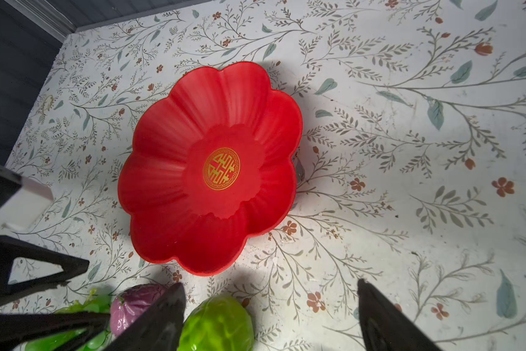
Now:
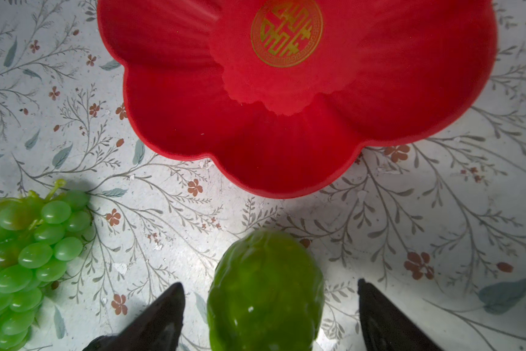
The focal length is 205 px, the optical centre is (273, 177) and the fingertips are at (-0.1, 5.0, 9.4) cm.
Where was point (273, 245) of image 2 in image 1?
[211, 305]
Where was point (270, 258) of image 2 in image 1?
[206, 313]
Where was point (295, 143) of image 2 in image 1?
[226, 237]
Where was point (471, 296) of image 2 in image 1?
[350, 317]
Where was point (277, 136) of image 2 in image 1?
[218, 233]
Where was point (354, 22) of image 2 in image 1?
[255, 158]
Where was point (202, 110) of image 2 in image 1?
[176, 226]
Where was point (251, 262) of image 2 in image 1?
[195, 317]
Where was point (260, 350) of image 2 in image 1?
out of view
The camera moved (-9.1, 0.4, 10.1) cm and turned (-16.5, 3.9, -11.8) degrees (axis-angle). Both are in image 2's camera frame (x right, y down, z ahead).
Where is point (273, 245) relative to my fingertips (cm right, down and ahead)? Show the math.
Same point in image 1: (211, 305)
Lens distortion: small
With the camera's turn undone = (211, 305) rotated by (16.5, -3.9, 11.8) degrees = (186, 222)
Disparity in x = 186 - 273 = -87 px
Pixels from centre = 186 - 273 = -87 px
Depth = (focal length · move right - pixels from centre · move ahead) / disparity = (205 · (-9.1) - (-87) · 10.1) / (-87) = (-1865.5 - (-878.7)) / (-87) = -986.8 / (-87) = 11.3 cm
Right of the camera ≈ 0.0 cm
Down from the camera ≈ 3.5 cm
From the fingertips = (right, down, depth) - fingertips = (0.0, 3.5, 11.3) - (-0.1, 5.0, 9.4) = (0.1, -1.5, 1.9) cm
Would closing now pinch that exact spot? no
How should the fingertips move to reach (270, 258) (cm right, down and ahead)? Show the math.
Same point in image 1: (206, 313)
Lens distortion: small
With the camera's turn undone = (206, 313) rotated by (16.5, -3.9, 11.8) degrees = (181, 227)
Disparity in x = 181 - 270 = -89 px
Pixels from centre = 181 - 273 = -92 px
Depth = (focal length · move right - pixels from centre · move ahead) / disparity = (205 · (-9.1) - (-92) · 10.1) / (-89) = (-1865.5 - (-929.2)) / (-89) = -936.3 / (-89) = 10.5 cm
Right of the camera ≈ -0.1 cm
Down from the camera ≈ 3.9 cm
From the fingertips = (right, down, depth) - fingertips = (-0.1, 3.9, 10.5) - (-0.1, 5.0, 9.4) = (0.0, -1.1, 1.1) cm
Would closing now pinch that exact spot? no
